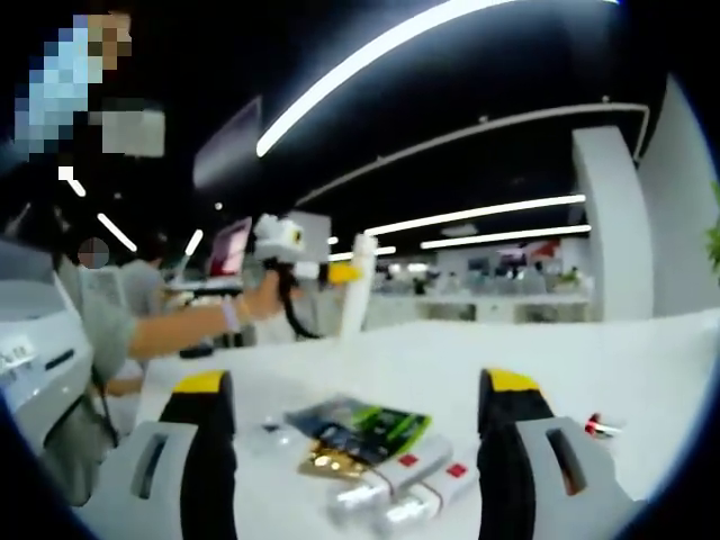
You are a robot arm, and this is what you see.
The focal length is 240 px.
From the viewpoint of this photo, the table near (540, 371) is 338 mm away.
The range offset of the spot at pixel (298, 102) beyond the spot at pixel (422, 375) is 1359 mm.
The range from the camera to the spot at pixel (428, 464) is 145 mm.
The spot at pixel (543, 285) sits 2566 mm from the camera.
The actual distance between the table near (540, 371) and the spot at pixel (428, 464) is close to 362 mm.
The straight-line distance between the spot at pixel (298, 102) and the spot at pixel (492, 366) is 2401 mm.
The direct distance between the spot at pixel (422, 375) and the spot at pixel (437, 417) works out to 172 mm.
